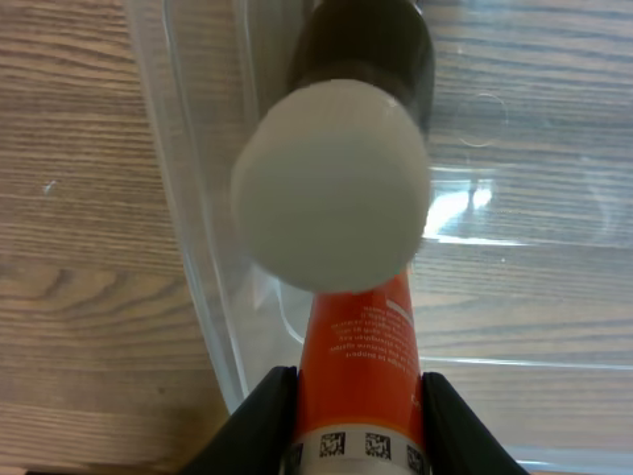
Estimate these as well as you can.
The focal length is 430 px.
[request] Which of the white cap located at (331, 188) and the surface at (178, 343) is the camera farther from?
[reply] The surface at (178, 343).
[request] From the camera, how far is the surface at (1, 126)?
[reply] 192 millimetres.
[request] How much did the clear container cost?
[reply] I can't tell the container's price from a photo.
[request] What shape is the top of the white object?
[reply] Round
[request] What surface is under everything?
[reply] A brown wood-grain surface
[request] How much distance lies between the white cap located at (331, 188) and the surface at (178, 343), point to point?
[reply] 220 millimetres.
